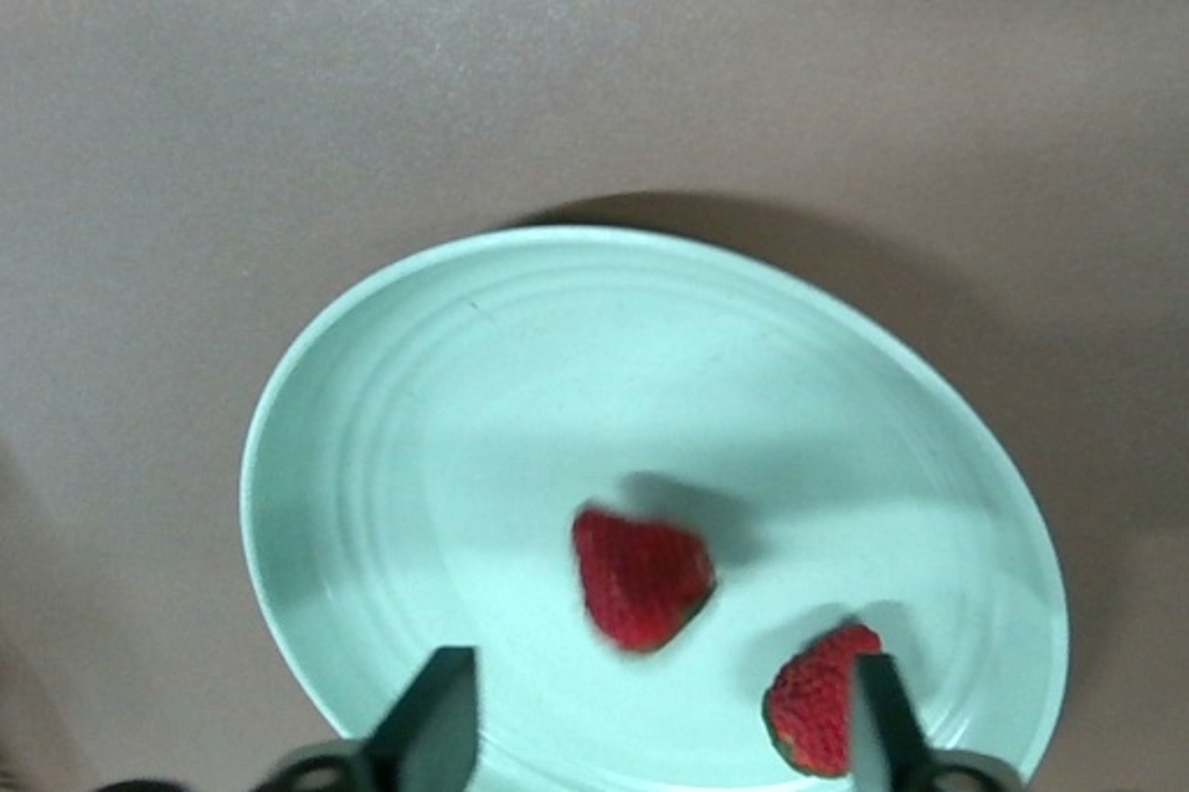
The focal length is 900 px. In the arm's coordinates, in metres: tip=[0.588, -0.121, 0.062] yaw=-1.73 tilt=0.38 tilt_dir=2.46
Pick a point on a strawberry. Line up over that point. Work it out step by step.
Strawberry: pixel (644, 570)
Where the gripper would land: (728, 531)
Gap right in the picture ≈ -0.016 m
Gap up in the picture ≈ -0.001 m
Picture right, in the arm's axes = (cos(yaw), sin(yaw)) = (cos(-1.73), sin(-1.73)) = (-0.159, -0.987)
Picture up, in the arm's axes = (-sin(yaw), cos(yaw)) = (0.987, -0.159)
Move = gap right × picture right + gap up × picture up = -0.016 × (-0.159, -0.987) + (-0.001) × (0.987, -0.159) = (0.002, 0.016) m
New position = tip + move = (0.588, -0.121) + (0.002, 0.016) = (0.590, -0.105) m
Distance to move = √(0.002² + 0.016²) = 0.016 m
Lined up already (within 0.02 m)? 0.016 < 0.02, so yes
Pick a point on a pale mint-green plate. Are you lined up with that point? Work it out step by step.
Pale mint-green plate: pixel (514, 375)
Where the gripper would land: (728, 531)
Gap right in the picture ≈ -0.051 m
Gap up in the picture ≈ 0.038 m
Picture right, in the arm's axes = (cos(yaw), sin(yaw)) = (cos(-1.73), sin(-1.73)) = (-0.159, -0.987)
Picture up, in the arm's axes = (-sin(yaw), cos(yaw)) = (0.987, -0.159)
Move = gap right × picture right + gap up × picture up = -0.051 × (-0.159, -0.987) + 0.038 × (0.987, -0.159) = (0.046, 0.044) m
New position = tip + move = (0.588, -0.121) + (0.046, 0.044) = (0.634, -0.077) m
Distance to move = √(0.046² + 0.044²) = 0.064 m
Lined up (within 0.02 m)? 0.064 ≥ 0.02, so no
